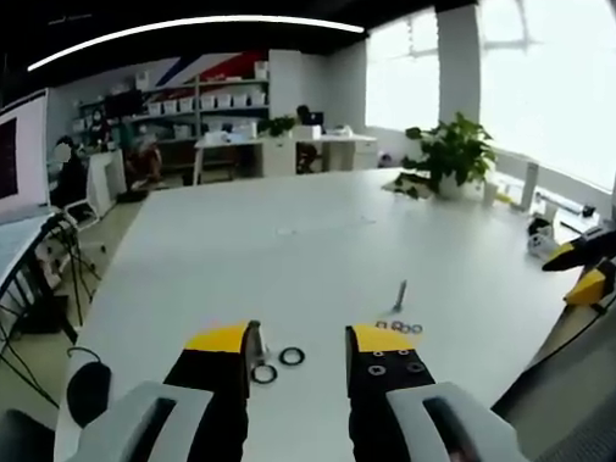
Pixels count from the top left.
1. how much further back is the potted plant @ (450, 154) compared to the white table @ (292, 246)
Tell me briefly.
About 217 mm.
2. Check: pixel (465, 205) nearer than 500 mm to camera?
No.
3. Taking 2300 mm as the threshold, is pixel (342, 117) beyond it from the camera?
Yes.
4. Where along the depth axis is pixel (104, 259), counting from the camera? Answer in a sentence.
The camera is 1815 mm from pixel (104, 259).
5. Which is farther from the spot the photo was taken from, pixel (248, 188) or pixel (425, 185)? Answer in a sentence.
That would be pixel (248, 188).
6. Find the depth of pixel (236, 170). Tell me briefly.
4156 mm or so.
7. how far apart pixel (104, 259) and the white table @ (292, 246)
Tell me briefly.
About 2191 mm apart.
